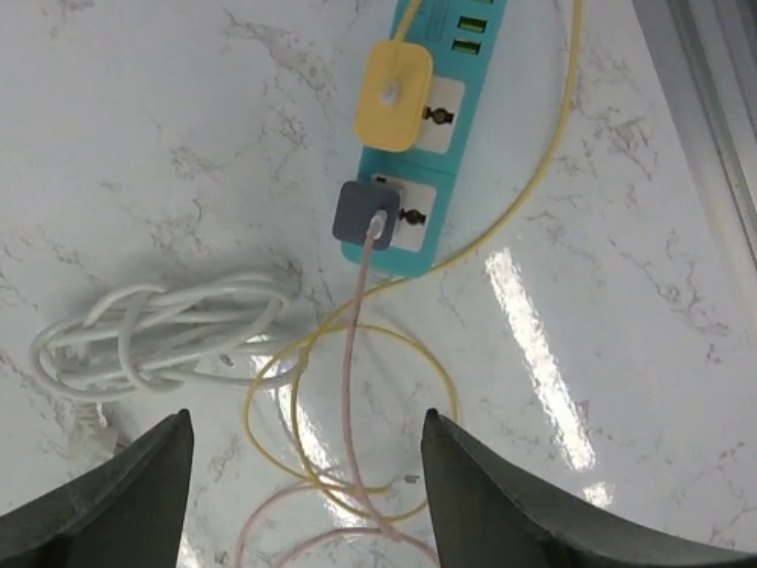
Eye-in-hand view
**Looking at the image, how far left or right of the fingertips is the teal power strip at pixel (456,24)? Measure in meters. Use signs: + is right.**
0.070

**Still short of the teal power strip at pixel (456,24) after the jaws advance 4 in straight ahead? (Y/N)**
Y

